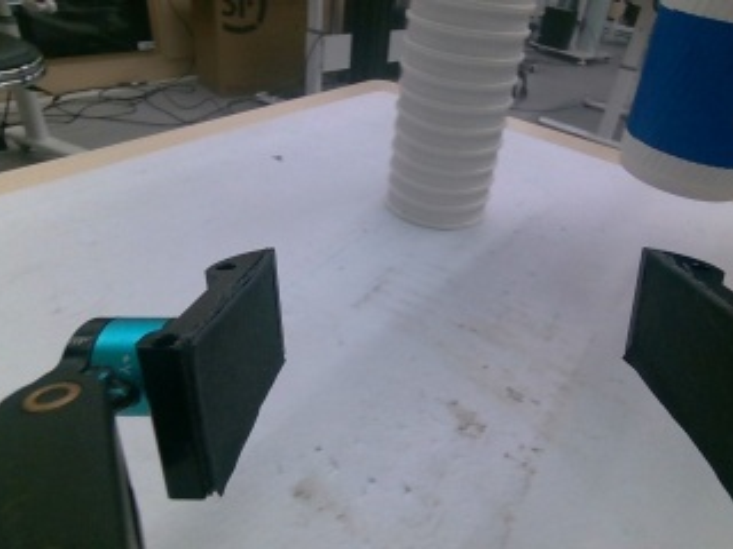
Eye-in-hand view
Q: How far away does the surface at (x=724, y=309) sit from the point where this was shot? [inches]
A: 2.9 inches
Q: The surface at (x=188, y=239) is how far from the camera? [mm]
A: 322 millimeters
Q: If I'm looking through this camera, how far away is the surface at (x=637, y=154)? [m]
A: 0.209 meters
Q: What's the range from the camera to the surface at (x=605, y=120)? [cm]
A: 259.8 centimeters
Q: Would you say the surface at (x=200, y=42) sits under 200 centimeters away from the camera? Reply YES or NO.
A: NO
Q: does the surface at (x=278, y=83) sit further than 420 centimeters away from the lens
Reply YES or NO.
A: NO
